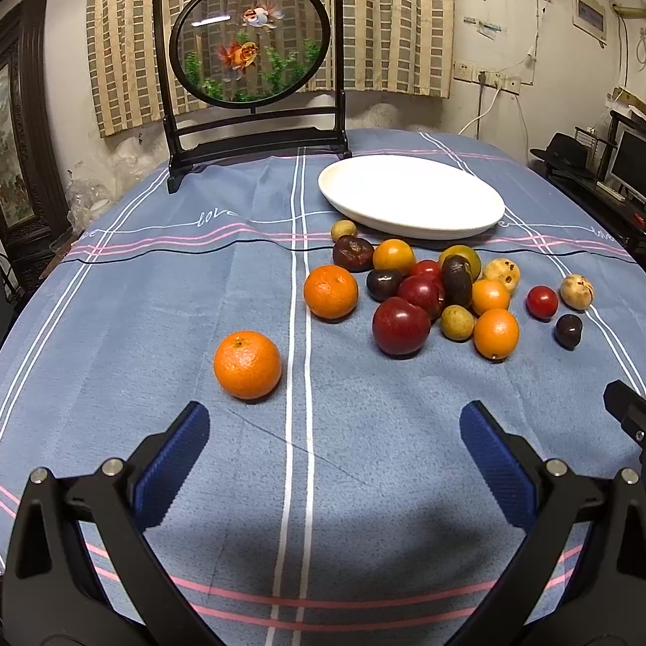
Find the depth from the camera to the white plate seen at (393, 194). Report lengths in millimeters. Estimated at 406 mm.
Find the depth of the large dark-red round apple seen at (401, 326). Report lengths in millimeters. Estimated at 202 mm.
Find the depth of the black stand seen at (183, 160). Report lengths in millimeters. Estimated at 510 mm.
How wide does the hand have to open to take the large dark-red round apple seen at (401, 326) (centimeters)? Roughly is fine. I'd put it at 4 cm.
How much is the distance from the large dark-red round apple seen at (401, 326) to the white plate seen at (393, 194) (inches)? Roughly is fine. Roughly 11 in.
